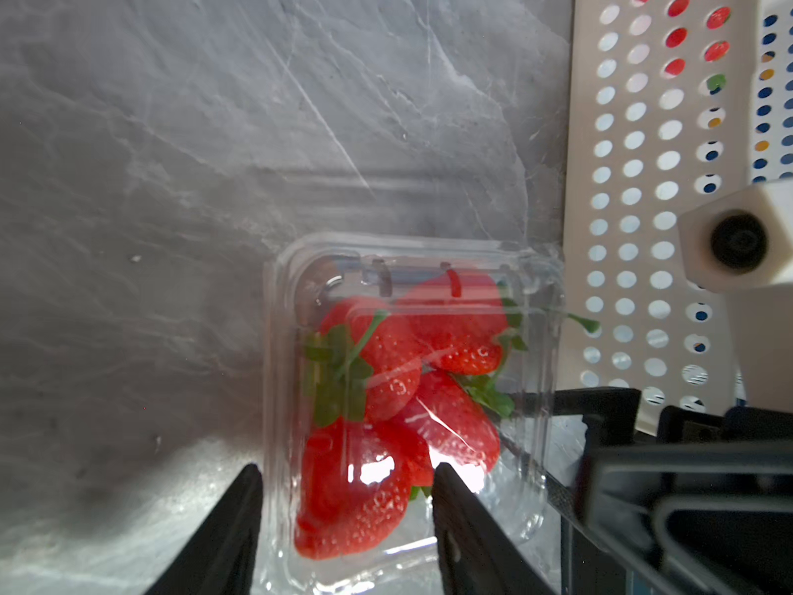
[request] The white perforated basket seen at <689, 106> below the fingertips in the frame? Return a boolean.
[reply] false
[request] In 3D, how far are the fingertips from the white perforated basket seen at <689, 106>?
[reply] 22.7 cm
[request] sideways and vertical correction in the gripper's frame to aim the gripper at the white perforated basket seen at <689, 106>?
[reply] right 16.8 cm; up 9.1 cm
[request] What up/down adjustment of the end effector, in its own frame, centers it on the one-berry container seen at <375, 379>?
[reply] up 2.3 cm
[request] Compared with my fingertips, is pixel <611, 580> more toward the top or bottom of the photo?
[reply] bottom
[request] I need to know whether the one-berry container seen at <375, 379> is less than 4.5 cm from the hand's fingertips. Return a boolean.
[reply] true
